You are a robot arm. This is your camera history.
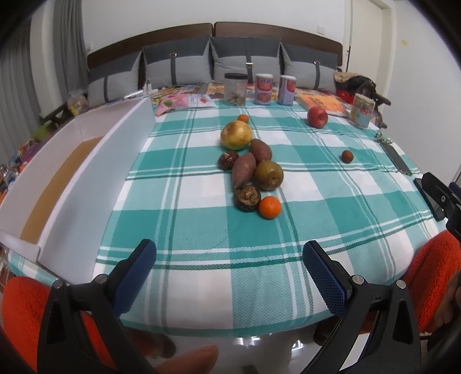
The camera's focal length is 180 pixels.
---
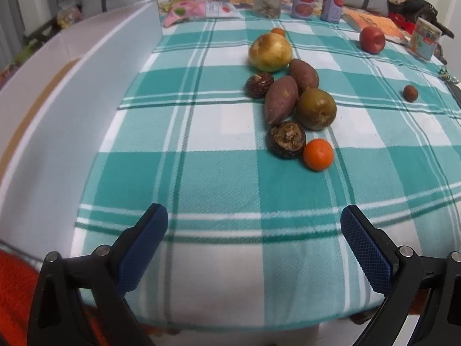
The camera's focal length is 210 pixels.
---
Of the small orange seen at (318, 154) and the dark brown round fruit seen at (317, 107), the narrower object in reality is the small orange.
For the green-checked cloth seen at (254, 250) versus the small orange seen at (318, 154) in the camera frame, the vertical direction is down.
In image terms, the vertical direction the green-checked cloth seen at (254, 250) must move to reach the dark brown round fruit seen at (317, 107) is up.
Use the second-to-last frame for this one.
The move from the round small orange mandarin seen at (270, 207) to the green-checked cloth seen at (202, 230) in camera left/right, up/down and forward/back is 3.7 inches to the left, 1.3 inches down and 0.1 inches back.
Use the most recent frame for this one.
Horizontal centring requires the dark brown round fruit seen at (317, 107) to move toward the left.
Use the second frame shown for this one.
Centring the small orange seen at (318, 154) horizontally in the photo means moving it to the left.
